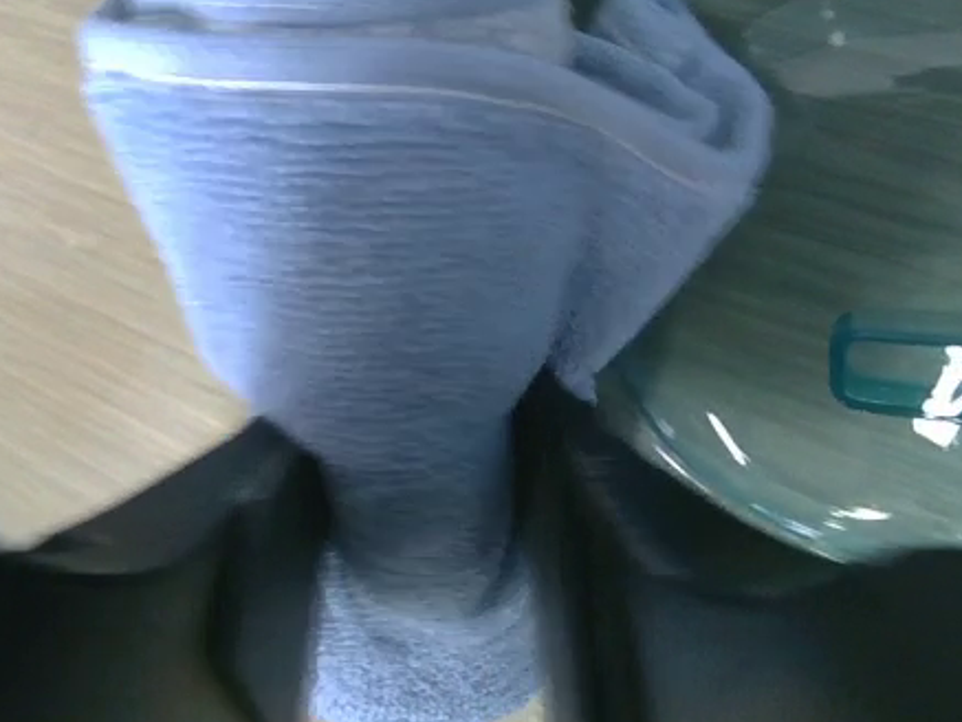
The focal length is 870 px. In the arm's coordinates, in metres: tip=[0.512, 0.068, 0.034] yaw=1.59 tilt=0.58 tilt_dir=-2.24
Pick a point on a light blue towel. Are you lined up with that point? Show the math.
Light blue towel: pixel (408, 298)
Going straight down, the gripper lands at: (480, 317)
Gap right in the picture: about 0.015 m, after correcting for the viewing angle (in raw pixels, the point is left of the landing spot)
Gap up in the picture: about 0.038 m
Picture right, in the arm's axes = (cos(yaw), sin(yaw)) = (cos(1.59), sin(1.59)) = (-0.019, 1.000)
Picture up, in the arm's axes = (-sin(yaw), cos(yaw)) = (-1.000, -0.019)
Move = gap right * picture right + gap up * picture up = 0.015 * (-0.019, 1.000) + 0.038 * (-1.000, -0.019) = (-0.038, 0.014) m
Goal = tip + move = (0.512, 0.068) + (-0.038, 0.014) = (0.474, 0.082) m
Distance to move = sqrt((-0.038)^2 + 0.014^2) = 0.040 m
Lined up (within 0.02 m)? 0.040 >= 0.02, so no
